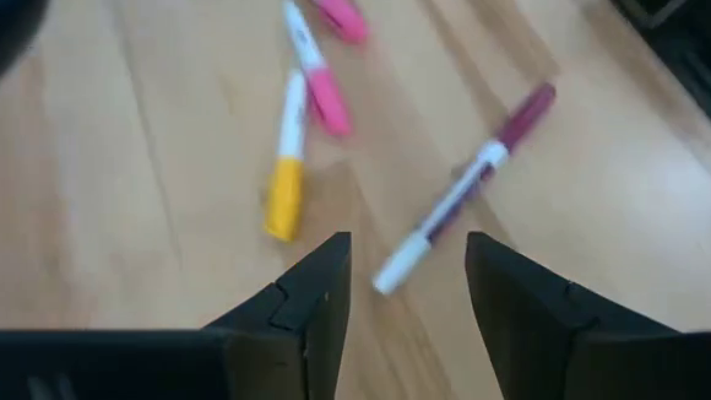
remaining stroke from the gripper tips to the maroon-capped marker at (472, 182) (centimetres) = 7.9
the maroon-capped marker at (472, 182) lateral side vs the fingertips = right
